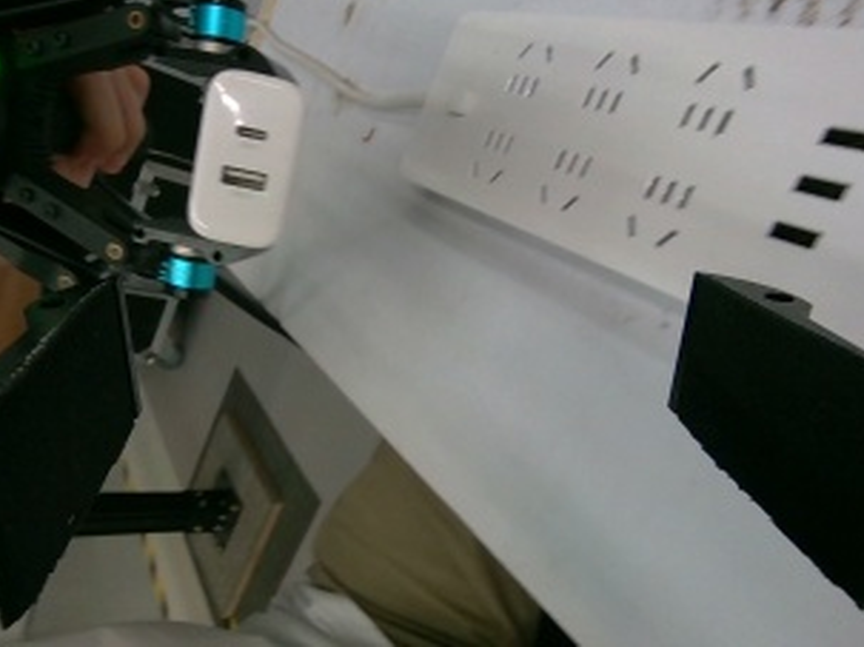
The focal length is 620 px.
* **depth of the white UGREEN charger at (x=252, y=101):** 16.7 cm
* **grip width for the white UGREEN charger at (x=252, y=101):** 2.6 cm
